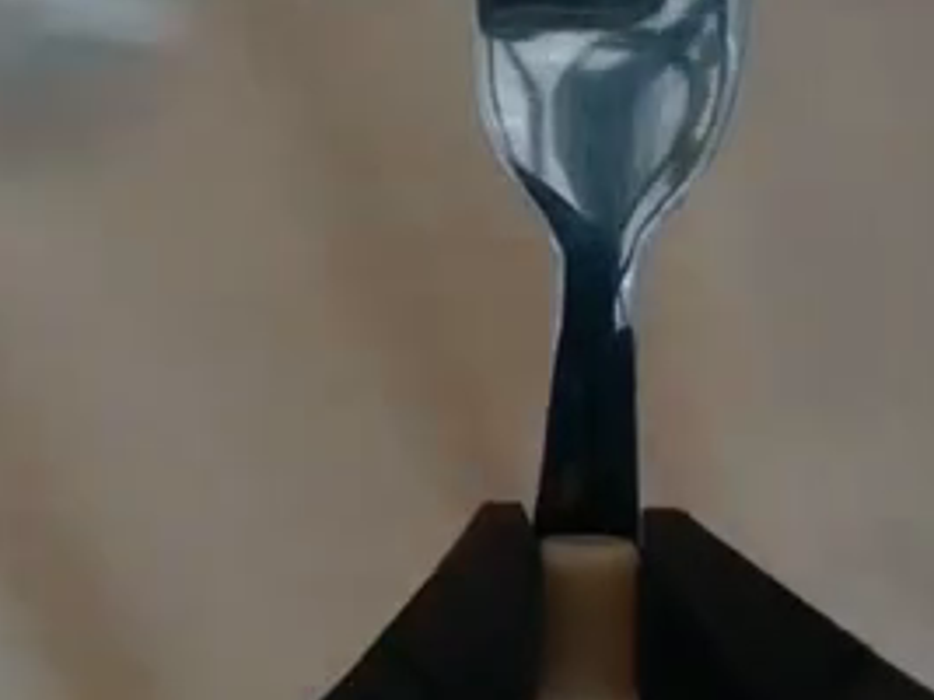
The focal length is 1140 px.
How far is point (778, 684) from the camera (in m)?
0.07
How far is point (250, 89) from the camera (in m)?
0.20
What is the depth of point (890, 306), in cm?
19.3
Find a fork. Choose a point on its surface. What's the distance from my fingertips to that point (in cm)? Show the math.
Where the fingertips would meet: at (605, 572), depth: about 11.0 cm
Fork: at (606, 33), depth: about 9.1 cm
Forward = object depth - fingertip depth = 9.1 - 11.0 = -1.9 cm
Right of the fingertips: about -0.2 cm
Down from the fingertips: about -4.6 cm
Straight-line distance = sqrt(forward^2 + right^2 + down^2) = sqrt((-1.9)^2 + (-0.2)^2 + (-4.6)^2) = 5.0 cm
